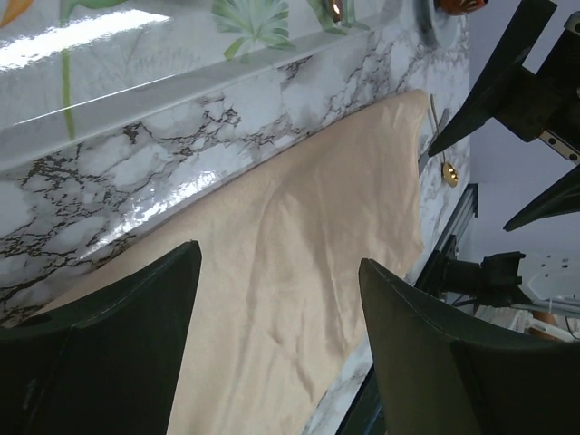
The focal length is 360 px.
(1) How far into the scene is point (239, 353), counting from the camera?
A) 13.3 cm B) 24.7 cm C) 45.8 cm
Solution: B)
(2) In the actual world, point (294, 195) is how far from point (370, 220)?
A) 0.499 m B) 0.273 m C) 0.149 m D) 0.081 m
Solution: C)
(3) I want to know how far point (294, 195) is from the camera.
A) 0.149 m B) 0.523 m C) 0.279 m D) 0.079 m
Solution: C)
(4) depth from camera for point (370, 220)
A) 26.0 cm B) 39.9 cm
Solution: B)
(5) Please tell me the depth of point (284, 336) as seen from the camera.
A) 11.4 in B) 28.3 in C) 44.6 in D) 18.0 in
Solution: A)
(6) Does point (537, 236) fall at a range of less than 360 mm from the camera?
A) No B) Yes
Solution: A)
